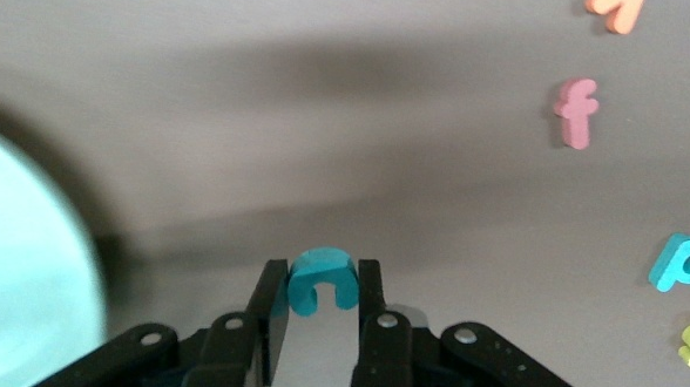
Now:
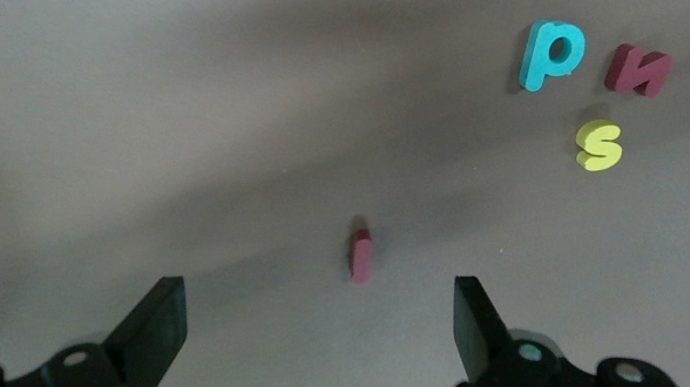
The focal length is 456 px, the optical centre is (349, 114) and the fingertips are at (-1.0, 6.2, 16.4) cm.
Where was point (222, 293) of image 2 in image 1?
out of view
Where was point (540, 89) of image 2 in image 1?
[668, 291]
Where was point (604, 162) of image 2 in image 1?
out of view
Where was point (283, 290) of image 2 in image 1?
out of view
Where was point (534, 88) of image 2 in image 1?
[664, 289]
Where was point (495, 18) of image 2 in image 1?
[644, 224]
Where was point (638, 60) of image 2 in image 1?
out of view
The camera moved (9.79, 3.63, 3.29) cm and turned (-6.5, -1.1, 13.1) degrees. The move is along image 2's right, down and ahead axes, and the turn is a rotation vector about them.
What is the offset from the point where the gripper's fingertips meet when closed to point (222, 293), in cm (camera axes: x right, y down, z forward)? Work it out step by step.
Same point in image 1: out of view, so can't triangulate
Estimated depth ≈ 23.0 cm
Right of the camera = (x - centre x) * depth / focal length = (222 - 349) * 23.0 / 456 = -6.4 cm
Down from the camera = (y - centre y) * depth / focal length = (293 - 114) * 23.0 / 456 = 9.0 cm
Offset = (right, down, depth) - fingertips = (-6.4, 9.0, 23.0) - (-1.0, 6.2, 16.4) = (-5.4, 2.8, 6.6) cm
Between the fingers? no
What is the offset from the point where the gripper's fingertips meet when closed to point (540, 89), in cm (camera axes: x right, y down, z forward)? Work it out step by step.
Same point in image 1: (668, 291)
Lens distortion: small
Corrected for the turn = (668, 291) rotated by (6.5, 1.1, -13.1) degrees = (698, 161)
Shift in x = 698 - 540 = 158 px
Pixels from centre = 698 - 349 = 349 px
Depth = (focal length * move right - pixels from centre * move ahead) / shift = (456 * 9.79 - 349 * 3.29) / 158 = (4464.24 - 1148.21) / 158 = 3316.03 / 158 = 21.0 cm
Right of the camera = (x - centre x) * depth / focal length = (540 - 349) * 21.0 / 456 = 8.8 cm
Down from the camera = (y - centre y) * depth / focal length = (89 - 114) * 21.0 / 456 = -1.2 cm
Offset = (right, down, depth) - fingertips = (8.8, -1.2, 21.0) - (-1.0, 6.2, 16.4) = (9.8, -7.4, 4.6) cm
Between the fingers? no
